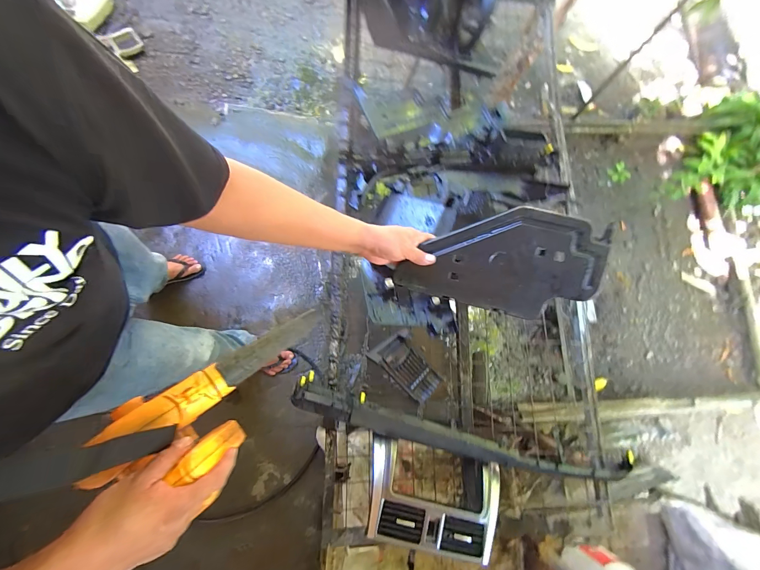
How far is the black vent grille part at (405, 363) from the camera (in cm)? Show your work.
Endpoints: (384, 339), (428, 399)
True size ~ 18.7 cm
Apparent size = sqrt((428 - 384)**2 + (399 - 339)**2) = 74 px
Focal length ~ 330 px
Distance = focal length * true size / apparent size = 330 * 18.7 / 74 = 83.4 cm
